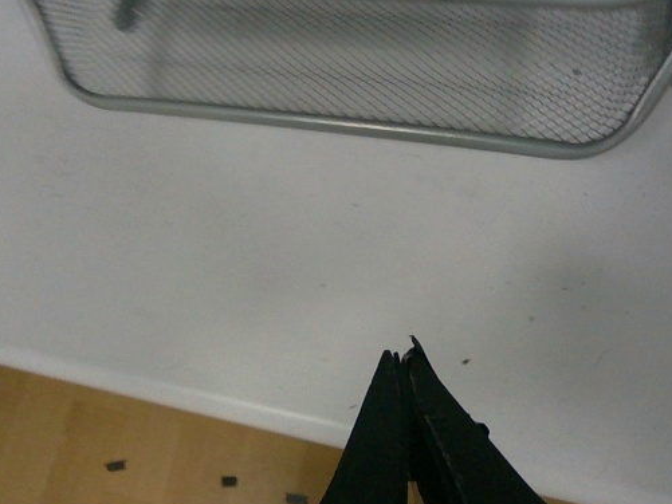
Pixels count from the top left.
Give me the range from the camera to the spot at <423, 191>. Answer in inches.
9.4 inches
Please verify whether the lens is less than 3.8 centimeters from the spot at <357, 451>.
No
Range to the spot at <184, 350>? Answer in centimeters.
24.7 centimeters
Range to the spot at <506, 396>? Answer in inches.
8.3 inches
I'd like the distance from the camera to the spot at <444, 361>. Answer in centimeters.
22.0 centimeters
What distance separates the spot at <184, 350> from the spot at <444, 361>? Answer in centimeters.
11.7 centimeters
